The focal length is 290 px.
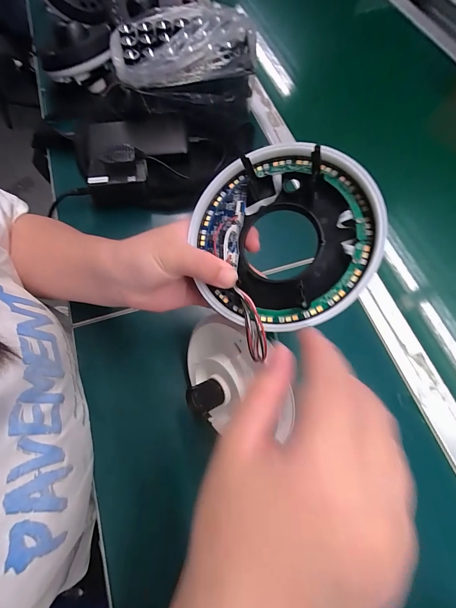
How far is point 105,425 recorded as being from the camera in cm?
32.5

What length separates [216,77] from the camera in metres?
0.425

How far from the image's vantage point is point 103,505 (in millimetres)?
283

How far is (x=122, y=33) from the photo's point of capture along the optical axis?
1.323ft

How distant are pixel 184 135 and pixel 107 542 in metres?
0.512

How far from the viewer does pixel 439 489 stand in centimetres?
30.2

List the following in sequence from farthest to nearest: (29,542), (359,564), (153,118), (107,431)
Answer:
(153,118) → (107,431) → (29,542) → (359,564)

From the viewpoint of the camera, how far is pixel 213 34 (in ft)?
1.251

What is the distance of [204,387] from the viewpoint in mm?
246

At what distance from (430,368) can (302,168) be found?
0.283m

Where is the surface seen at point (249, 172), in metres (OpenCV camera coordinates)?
(0.016, -0.103, 0.226)

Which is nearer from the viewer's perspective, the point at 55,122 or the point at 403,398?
the point at 403,398

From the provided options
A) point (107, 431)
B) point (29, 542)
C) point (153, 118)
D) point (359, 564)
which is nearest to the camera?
point (359, 564)

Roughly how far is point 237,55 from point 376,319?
406 mm

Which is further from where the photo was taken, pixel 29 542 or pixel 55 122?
pixel 55 122

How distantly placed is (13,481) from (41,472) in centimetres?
1.9

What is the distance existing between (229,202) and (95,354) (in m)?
0.241

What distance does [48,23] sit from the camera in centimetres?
52.9

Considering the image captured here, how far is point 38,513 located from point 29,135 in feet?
5.801

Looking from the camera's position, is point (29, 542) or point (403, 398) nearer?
point (29, 542)

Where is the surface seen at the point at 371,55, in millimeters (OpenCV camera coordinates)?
(452, -794, 952)

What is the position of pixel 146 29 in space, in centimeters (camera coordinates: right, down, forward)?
(-11.9, -39.8, 40.8)

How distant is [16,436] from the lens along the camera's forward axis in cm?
20.3
